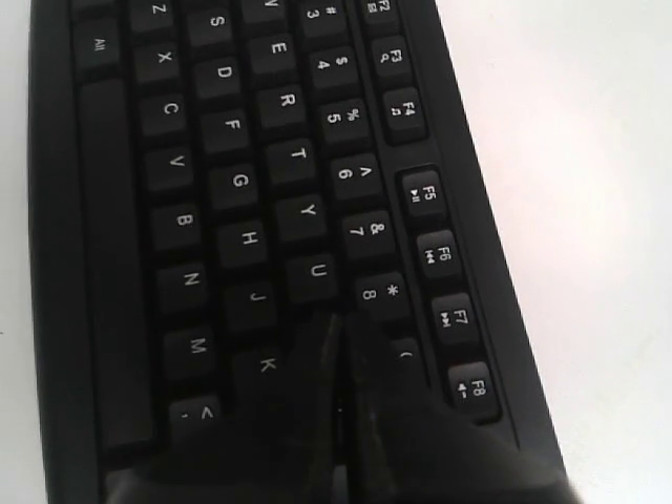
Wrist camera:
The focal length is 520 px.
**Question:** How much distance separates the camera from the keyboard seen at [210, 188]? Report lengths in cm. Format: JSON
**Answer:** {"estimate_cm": 16.0}

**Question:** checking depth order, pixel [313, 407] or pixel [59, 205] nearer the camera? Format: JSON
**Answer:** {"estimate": "pixel [313, 407]"}

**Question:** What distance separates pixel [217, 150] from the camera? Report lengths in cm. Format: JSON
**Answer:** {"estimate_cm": 16.3}

